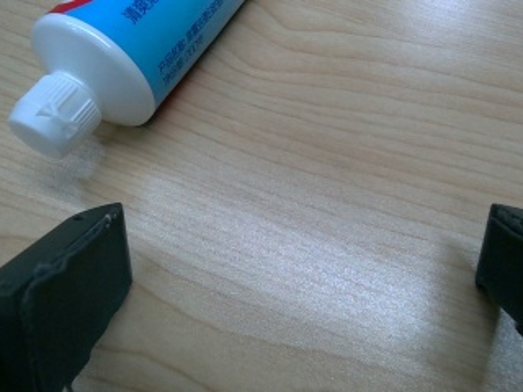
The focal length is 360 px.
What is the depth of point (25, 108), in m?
0.089
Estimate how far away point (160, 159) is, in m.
0.116
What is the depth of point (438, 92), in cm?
12.8
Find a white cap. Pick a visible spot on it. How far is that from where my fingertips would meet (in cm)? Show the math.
Where the fingertips would meet: at (298, 216), depth ~ 11.2 cm
White cap: at (56, 113), depth ~ 9.1 cm
Forward = object depth - fingertip depth = 9.1 - 11.2 = -2.1 cm
Right of the fingertips ~ -6.4 cm
Down from the fingertips ~ -2.8 cm
Distance = sqrt(forward**2 + right**2 + down**2) = sqrt((-2.1)**2 + (-6.4)**2 + (-2.8)**2) = 7.3 cm
